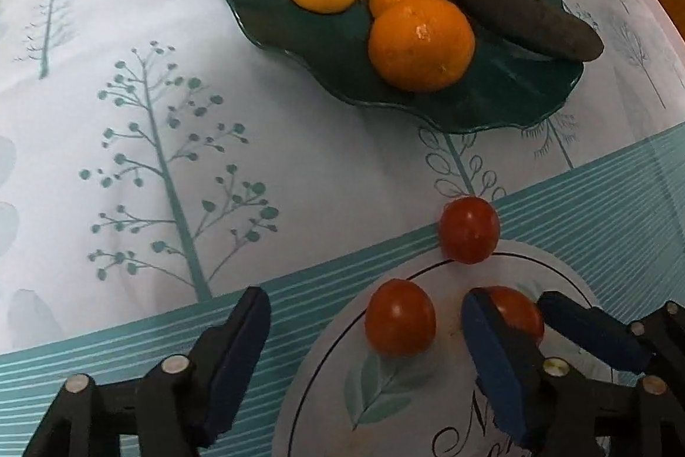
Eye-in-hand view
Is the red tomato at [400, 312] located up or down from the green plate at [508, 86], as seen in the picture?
down
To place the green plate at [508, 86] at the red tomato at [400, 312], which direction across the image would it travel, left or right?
left
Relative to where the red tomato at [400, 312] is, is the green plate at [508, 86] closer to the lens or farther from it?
farther
